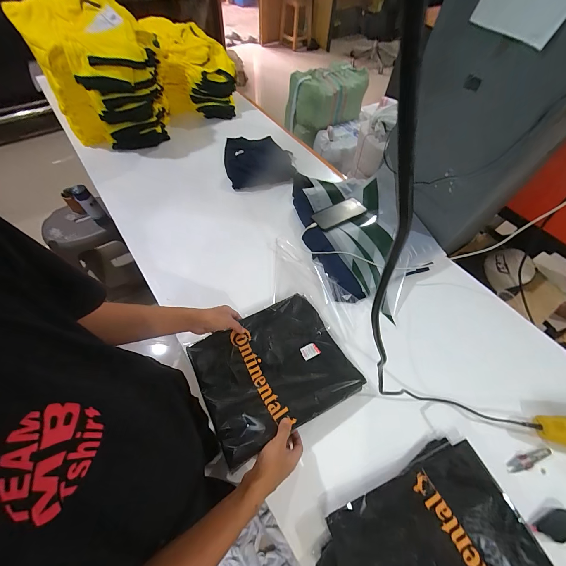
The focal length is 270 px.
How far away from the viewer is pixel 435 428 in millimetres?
596

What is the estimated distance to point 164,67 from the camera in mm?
1152

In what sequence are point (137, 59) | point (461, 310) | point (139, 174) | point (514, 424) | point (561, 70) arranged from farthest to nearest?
point (139, 174) → point (137, 59) → point (461, 310) → point (514, 424) → point (561, 70)

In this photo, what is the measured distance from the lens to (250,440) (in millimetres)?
540

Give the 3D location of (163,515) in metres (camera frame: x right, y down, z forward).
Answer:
(-0.171, 0.332, 0.387)

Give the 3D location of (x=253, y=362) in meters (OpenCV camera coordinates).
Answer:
(-0.071, 0.188, 0.643)

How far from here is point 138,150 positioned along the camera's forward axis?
1063 millimetres

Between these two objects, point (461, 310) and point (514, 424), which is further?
point (461, 310)

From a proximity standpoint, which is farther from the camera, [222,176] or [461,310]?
[222,176]

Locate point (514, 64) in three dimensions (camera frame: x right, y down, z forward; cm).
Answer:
(45.0, -42.5, 52.6)

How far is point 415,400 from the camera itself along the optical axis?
624 mm

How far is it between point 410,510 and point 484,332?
504 mm

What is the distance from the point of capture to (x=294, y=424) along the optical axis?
561 millimetres

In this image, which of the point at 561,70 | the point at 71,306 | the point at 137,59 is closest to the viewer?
the point at 71,306

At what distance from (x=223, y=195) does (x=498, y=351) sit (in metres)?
0.994

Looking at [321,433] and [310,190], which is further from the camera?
[310,190]

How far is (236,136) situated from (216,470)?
3.979 feet

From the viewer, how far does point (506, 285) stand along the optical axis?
87.3 cm

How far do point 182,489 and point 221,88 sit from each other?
4.551 feet

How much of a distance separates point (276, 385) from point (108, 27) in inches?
51.50

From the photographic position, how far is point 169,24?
4.201ft

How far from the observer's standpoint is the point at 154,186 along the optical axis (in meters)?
1.103

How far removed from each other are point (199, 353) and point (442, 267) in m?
0.731
